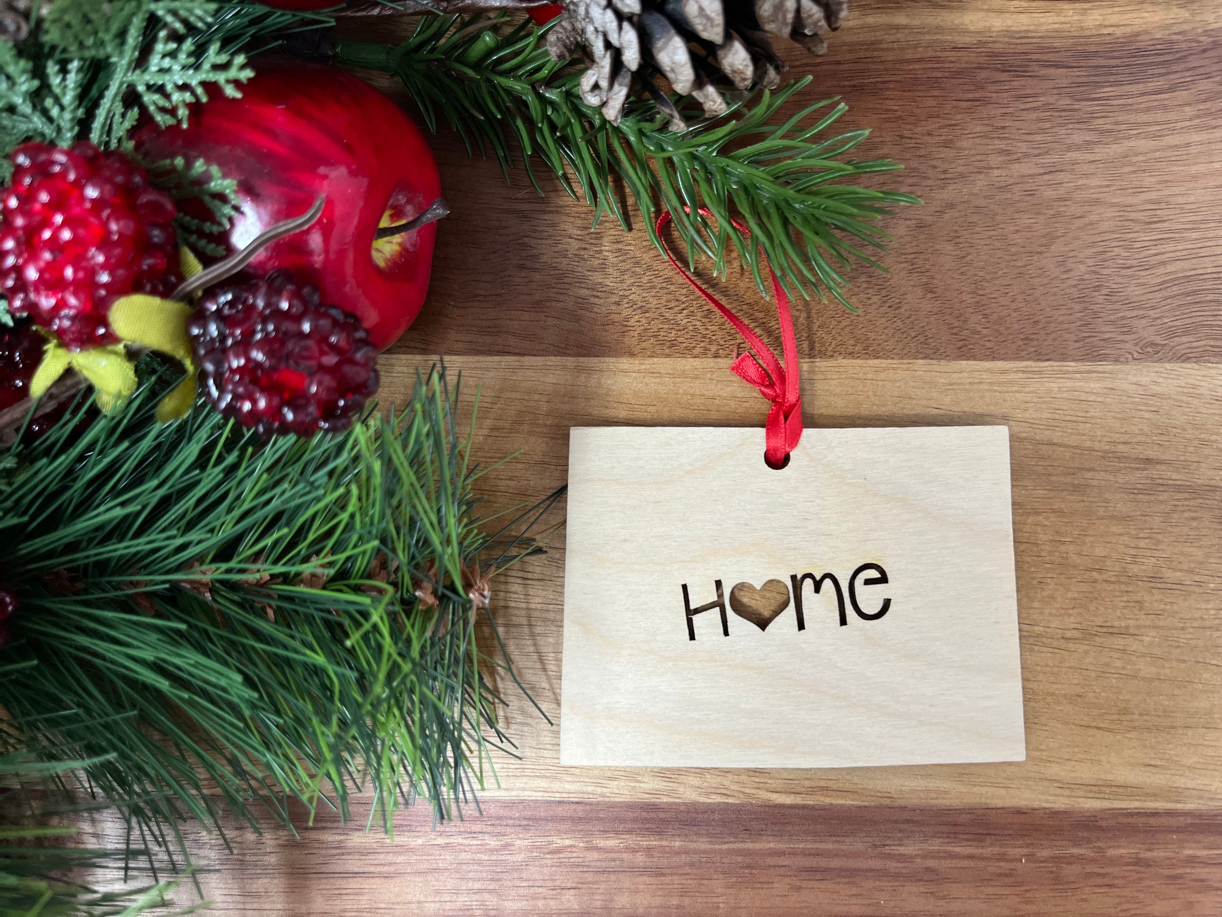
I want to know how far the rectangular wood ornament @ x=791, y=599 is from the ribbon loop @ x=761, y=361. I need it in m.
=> Close to 0.053 meters.
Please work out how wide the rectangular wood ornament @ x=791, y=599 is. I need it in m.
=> About 0.098 meters across.
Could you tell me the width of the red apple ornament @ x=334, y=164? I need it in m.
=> 0.052 meters, roughly.
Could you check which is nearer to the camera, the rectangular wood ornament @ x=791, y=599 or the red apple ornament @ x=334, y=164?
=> The red apple ornament is closer.
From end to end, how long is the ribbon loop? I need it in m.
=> About 0.058 meters.
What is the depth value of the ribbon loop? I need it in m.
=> It's roughly 0.250 meters from the lens.
